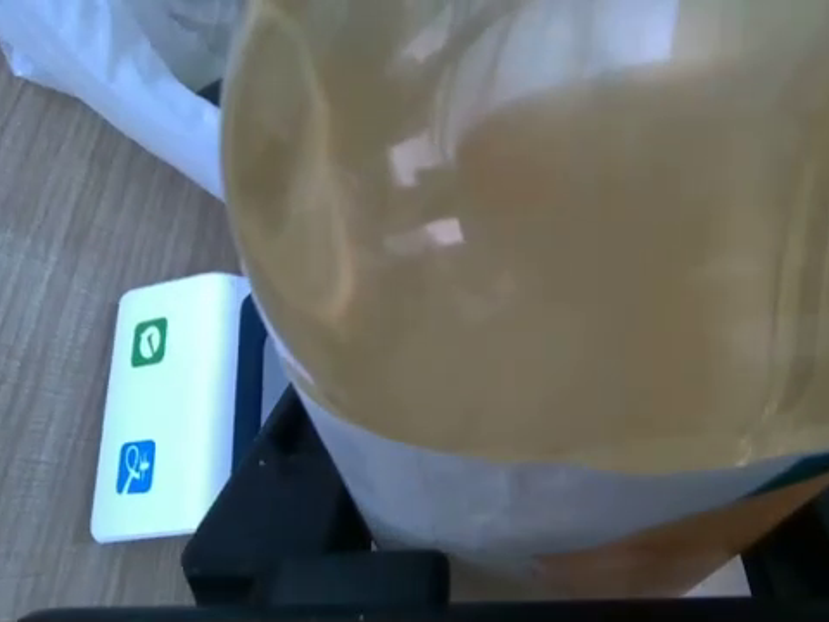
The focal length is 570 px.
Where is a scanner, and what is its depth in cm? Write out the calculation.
Pixel: (175, 431)
Opposite edges: (176, 534), (211, 274)
Size in pixels = √((211 - 176)² + (534 - 274)²) = 262 px
Actual size ≈ 9.5 cm
Distance = focal length · actual size / size in pixels = 570 · 9.5 / 262 = 20.7 cm
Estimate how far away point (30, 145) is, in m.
0.215
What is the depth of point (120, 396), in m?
0.215
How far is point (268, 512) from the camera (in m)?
0.074
